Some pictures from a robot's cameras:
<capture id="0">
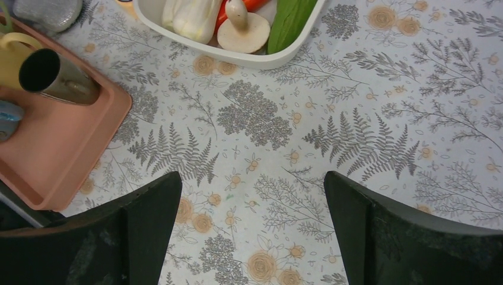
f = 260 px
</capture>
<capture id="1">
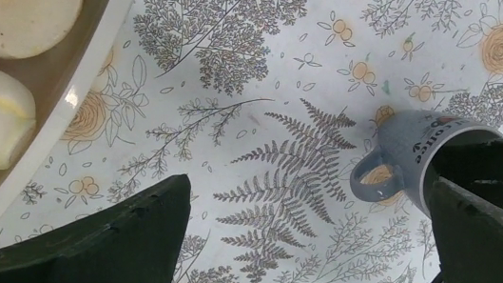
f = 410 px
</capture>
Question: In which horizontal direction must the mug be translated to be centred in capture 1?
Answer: left

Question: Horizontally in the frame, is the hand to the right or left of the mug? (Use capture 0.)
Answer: right

